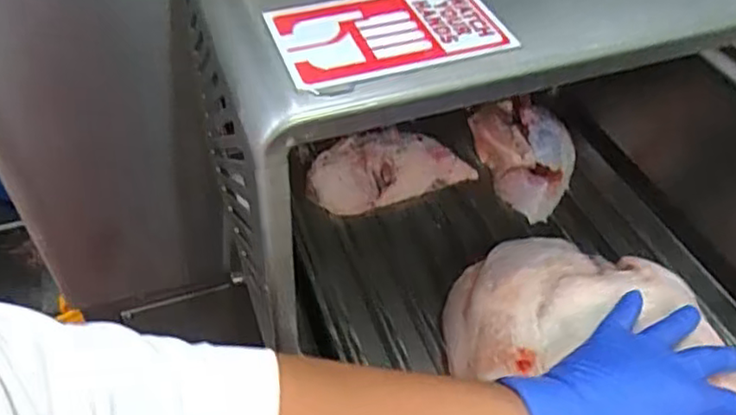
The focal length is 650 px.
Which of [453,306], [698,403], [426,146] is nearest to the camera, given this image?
[698,403]

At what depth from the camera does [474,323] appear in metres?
0.581

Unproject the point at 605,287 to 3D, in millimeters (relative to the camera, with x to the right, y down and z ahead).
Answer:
(203, 68, 558)

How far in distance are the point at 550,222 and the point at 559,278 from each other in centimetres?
22.6

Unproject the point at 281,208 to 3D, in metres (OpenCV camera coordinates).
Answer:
(-0.057, 0.001, 0.425)

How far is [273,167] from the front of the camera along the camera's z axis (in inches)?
15.31

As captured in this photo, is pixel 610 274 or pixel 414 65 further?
pixel 610 274

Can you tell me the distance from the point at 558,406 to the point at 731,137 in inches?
21.59

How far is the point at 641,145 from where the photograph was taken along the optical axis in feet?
2.866

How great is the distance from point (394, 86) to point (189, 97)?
0.362 metres

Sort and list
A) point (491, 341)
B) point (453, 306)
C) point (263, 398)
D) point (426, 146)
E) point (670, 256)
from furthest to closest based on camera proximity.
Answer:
point (426, 146) → point (670, 256) → point (453, 306) → point (491, 341) → point (263, 398)

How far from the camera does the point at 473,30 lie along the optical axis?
0.438m

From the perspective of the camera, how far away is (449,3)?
45.6cm

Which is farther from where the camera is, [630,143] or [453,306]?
[630,143]

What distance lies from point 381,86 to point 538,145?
0.462 m

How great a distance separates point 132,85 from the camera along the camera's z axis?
0.692 meters

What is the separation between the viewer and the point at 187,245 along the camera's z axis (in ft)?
2.833

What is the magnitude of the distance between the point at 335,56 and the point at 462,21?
0.094m

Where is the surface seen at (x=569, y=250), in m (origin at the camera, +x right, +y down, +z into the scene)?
(0.198, 0.042, 0.642)

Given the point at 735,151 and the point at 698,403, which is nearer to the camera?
the point at 698,403

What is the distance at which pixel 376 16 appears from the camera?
1.445ft

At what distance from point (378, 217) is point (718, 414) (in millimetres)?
440

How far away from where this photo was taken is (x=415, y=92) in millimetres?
392
